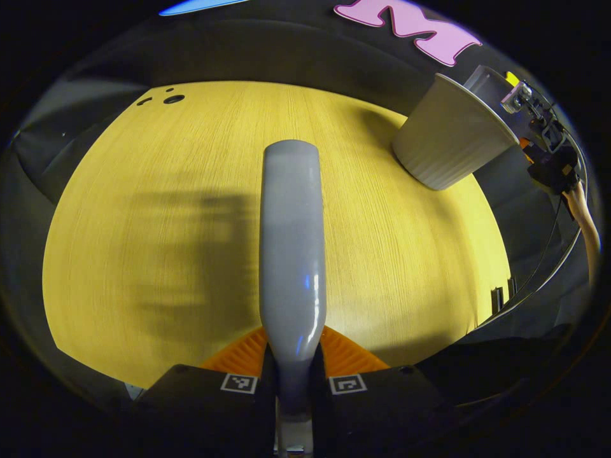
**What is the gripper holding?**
It is holding a long, smooth grey object with a rounded end.

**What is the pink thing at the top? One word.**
Letter

**closer one? the bin at pixel (449, 137) / the point at (181, 305)**
the point at (181, 305)

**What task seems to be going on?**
The gripper seems to be moving a held object over a table, perhaps to put it in a container.

